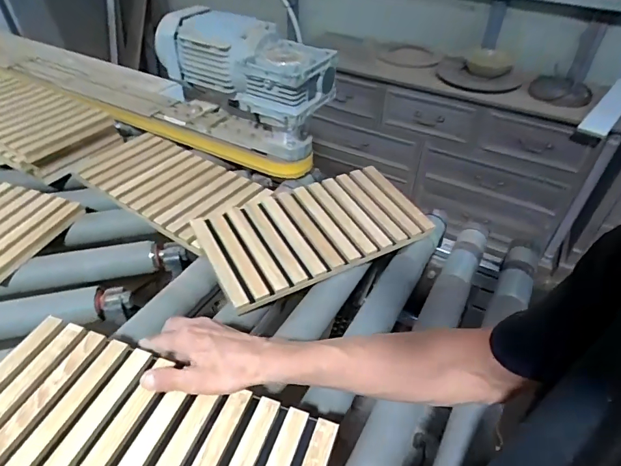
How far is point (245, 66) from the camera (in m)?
0.727
